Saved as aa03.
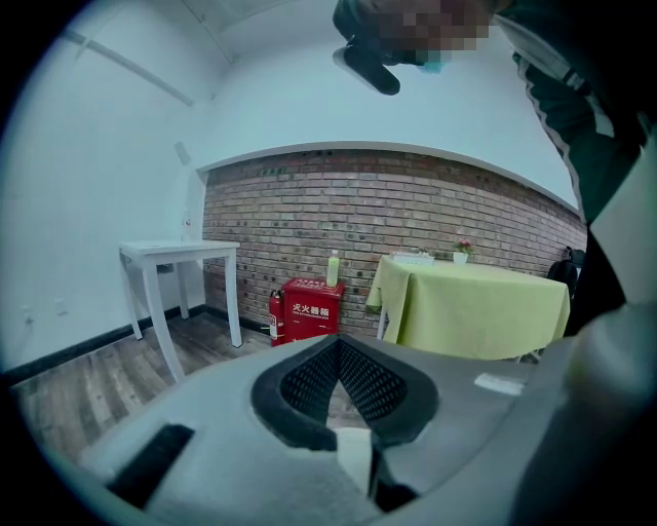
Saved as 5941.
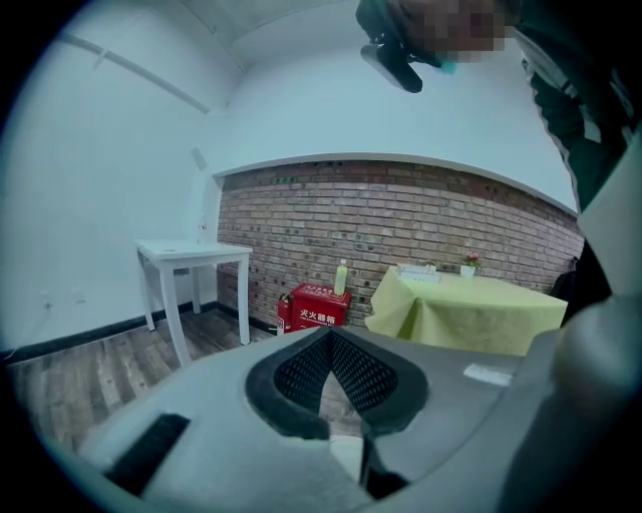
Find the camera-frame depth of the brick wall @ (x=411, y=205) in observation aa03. 34.9 in
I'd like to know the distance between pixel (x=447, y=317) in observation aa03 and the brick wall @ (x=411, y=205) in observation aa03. 29.8 in
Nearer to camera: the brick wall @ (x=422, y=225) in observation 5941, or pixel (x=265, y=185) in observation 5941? The brick wall @ (x=422, y=225) in observation 5941
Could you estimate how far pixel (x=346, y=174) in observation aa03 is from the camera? 36.9 in
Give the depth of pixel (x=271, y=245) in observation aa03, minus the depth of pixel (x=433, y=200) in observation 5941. 9.9 in
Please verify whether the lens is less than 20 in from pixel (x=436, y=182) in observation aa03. No
